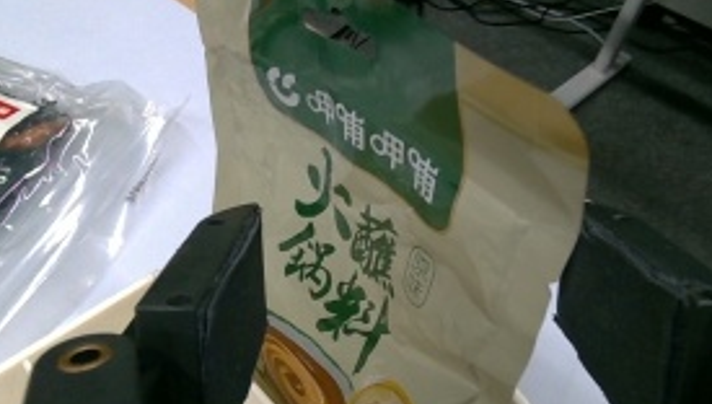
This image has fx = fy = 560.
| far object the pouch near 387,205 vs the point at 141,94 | point at 141,94 |
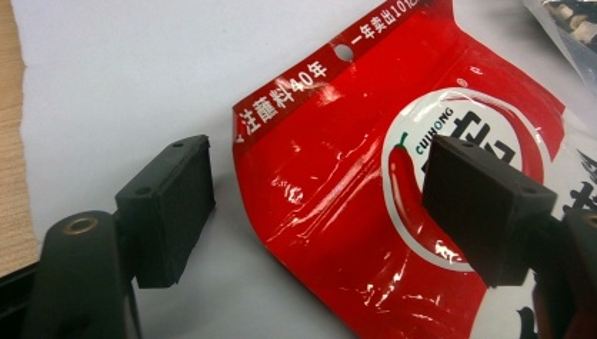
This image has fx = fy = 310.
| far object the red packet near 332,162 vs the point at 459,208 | red packet near 332,162 |
